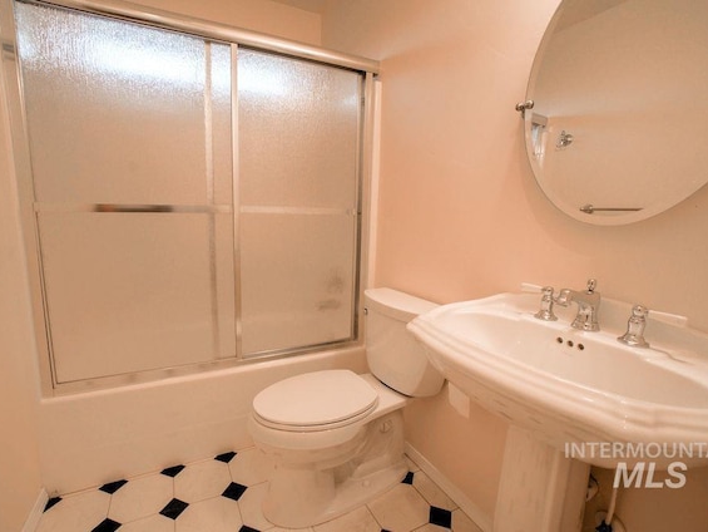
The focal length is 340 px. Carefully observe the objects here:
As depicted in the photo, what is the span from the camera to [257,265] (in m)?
1.58

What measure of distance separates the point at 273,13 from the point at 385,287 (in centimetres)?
177

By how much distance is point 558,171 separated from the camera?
3.16 feet

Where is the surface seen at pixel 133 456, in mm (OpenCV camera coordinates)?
(-917, 787, 1375)

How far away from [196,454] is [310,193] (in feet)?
4.28

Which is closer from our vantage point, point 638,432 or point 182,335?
point 638,432

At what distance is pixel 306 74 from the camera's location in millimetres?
1564

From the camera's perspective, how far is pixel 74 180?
1.23 metres

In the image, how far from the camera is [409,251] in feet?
5.03

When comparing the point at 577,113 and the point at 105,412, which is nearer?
the point at 577,113

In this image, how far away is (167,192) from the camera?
1.37 meters

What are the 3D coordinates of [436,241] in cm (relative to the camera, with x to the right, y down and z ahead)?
(33, -10, 137)

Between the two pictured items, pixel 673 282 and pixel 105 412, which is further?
pixel 105 412

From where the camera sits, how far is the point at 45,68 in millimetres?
1142

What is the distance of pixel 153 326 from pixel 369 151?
1.29 m

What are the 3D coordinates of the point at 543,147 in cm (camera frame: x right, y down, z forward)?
(54, -34, 99)

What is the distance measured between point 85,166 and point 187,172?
34cm

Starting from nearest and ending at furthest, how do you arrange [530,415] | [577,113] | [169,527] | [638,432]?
[638,432] < [530,415] < [577,113] < [169,527]

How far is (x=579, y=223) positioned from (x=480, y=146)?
42cm

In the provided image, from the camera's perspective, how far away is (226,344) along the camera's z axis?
1.55 meters

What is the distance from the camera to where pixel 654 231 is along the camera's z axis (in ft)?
2.60

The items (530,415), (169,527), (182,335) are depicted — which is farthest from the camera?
(182,335)

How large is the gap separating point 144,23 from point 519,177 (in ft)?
4.70
